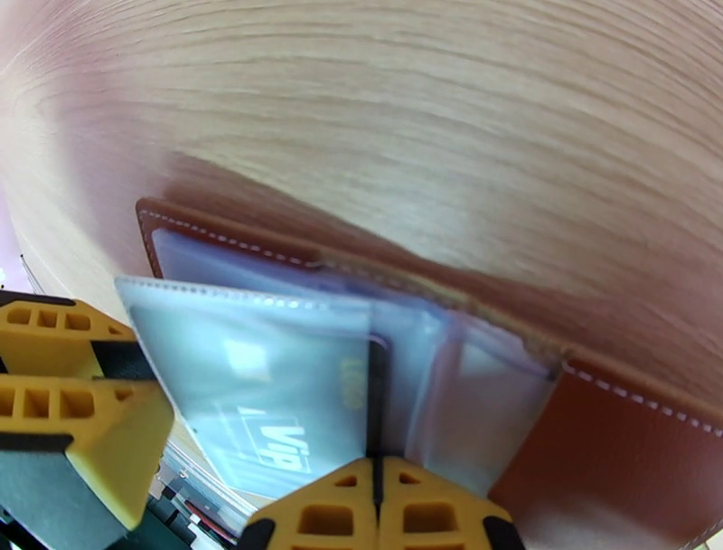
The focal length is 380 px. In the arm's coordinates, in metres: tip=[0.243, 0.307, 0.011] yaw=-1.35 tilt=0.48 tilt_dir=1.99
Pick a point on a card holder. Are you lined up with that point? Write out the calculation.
Card holder: at (633, 443)
Going straight down, the gripper lands at: (391, 456)
Offset right in the image: about 0.051 m
Offset up in the image: about 0.035 m
Image right, in the arm's axes = (cos(yaw), sin(yaw)) = (cos(-1.35), sin(-1.35)) = (0.219, -0.976)
Image up, in the arm's axes = (-sin(yaw), cos(yaw)) = (0.976, 0.219)
Move = offset right * image right + offset up * image up = 0.051 * (0.219, -0.976) + 0.035 * (0.976, 0.219) = (0.045, -0.042) m
New position = tip + move = (0.243, 0.307) + (0.045, -0.042) = (0.288, 0.265) m
Distance to move = sqrt(0.045^2 + (-0.042)^2) = 0.062 m
Lined up (within 0.02 m)? 0.062 >= 0.02, so no
